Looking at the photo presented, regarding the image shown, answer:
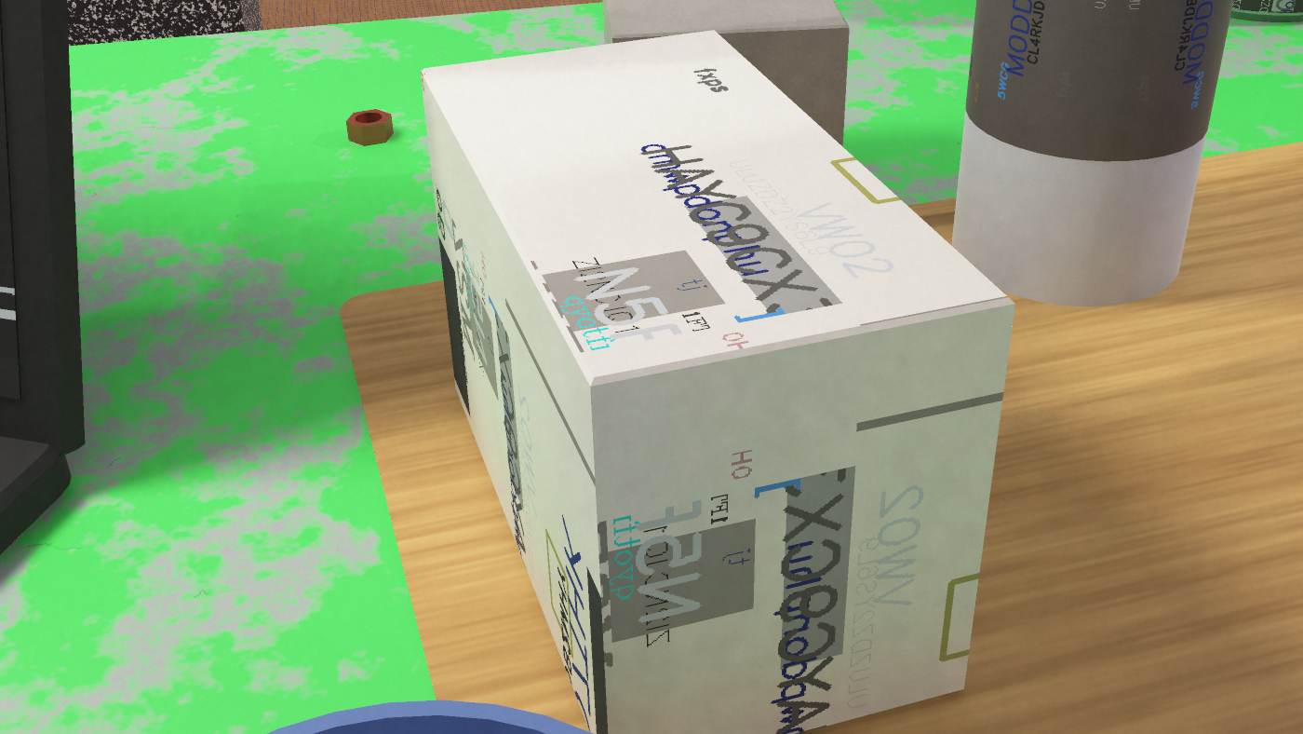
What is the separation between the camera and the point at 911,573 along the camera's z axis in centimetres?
23.3

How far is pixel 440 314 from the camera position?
0.368 metres

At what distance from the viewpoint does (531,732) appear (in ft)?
0.667

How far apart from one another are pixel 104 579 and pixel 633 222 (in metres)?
0.134

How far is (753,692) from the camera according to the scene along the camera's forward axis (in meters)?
0.235

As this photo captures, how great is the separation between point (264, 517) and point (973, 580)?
14.7 cm

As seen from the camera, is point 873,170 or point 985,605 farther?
point 873,170

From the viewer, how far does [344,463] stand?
315 millimetres

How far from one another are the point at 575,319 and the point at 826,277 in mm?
39

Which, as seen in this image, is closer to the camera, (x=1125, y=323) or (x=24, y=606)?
(x=24, y=606)

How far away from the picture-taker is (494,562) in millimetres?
285

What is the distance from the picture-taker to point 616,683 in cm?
22.4

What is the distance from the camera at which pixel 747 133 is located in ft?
0.862

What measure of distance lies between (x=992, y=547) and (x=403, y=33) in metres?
0.351

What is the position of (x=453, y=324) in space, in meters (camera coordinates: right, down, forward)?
(-0.044, -0.009, 0.319)

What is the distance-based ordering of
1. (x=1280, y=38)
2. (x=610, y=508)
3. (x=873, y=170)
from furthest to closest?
(x=1280, y=38)
(x=873, y=170)
(x=610, y=508)

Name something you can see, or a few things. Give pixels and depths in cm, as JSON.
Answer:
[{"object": "box", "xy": [714, 387], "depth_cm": 20.1}]

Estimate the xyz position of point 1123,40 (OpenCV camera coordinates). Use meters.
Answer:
(0.108, -0.074, 0.327)
